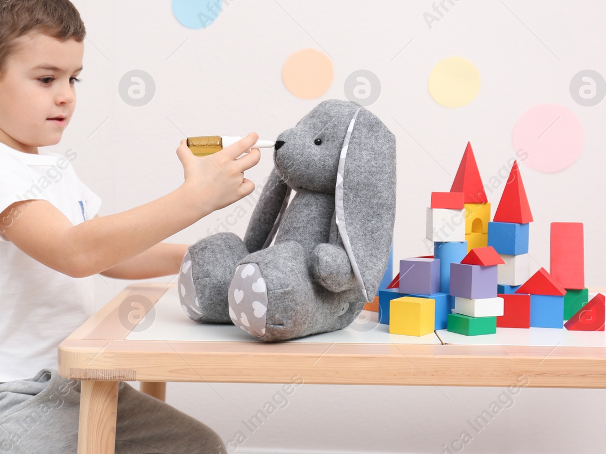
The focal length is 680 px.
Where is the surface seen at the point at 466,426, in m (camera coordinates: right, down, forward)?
(0.32, 0.39, 1.39)

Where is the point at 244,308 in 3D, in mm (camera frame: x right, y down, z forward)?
(-56, 78, 653)

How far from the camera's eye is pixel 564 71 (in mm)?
1319

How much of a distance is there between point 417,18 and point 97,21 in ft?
2.03

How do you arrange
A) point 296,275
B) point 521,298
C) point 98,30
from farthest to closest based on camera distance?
1. point 98,30
2. point 521,298
3. point 296,275

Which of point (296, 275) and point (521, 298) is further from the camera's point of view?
point (521, 298)

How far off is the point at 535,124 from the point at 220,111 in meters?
0.60

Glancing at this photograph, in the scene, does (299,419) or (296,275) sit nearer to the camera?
(296,275)

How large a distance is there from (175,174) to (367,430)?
0.64 metres

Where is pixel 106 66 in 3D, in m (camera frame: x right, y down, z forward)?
(-0.38, -0.31, 1.30)

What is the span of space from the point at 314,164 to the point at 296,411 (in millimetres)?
805

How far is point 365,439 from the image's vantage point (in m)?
1.40

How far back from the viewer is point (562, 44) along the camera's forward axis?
132cm

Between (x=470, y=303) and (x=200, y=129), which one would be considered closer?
(x=470, y=303)

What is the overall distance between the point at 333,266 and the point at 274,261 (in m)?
0.06

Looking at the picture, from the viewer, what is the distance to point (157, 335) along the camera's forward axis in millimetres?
702

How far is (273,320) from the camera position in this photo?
2.14ft

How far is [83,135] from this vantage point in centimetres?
132

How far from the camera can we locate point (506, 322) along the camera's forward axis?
80 cm

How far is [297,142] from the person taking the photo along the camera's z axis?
72 centimetres

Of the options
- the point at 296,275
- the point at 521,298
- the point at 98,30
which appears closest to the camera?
the point at 296,275

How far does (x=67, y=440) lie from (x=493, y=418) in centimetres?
90

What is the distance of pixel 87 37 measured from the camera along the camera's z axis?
4.26ft
